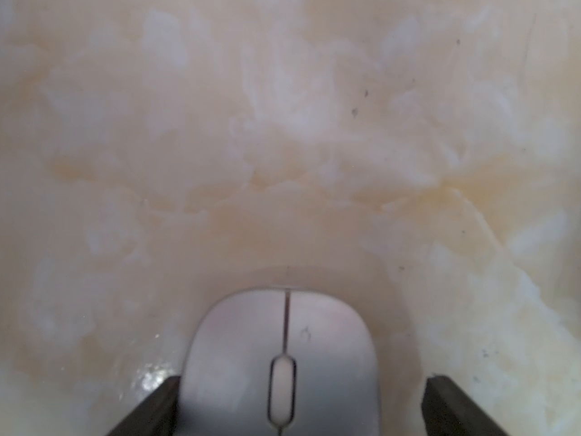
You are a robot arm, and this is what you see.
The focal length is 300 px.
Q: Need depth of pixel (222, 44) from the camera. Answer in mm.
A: 106 millimetres.
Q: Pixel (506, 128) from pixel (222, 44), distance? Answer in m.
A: 0.104 metres.
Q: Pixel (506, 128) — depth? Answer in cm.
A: 10.6 centimetres.
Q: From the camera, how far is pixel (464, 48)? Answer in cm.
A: 10.8 centimetres.
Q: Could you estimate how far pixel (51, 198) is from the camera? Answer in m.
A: 0.101 metres.
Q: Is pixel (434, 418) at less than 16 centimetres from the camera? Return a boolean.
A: True
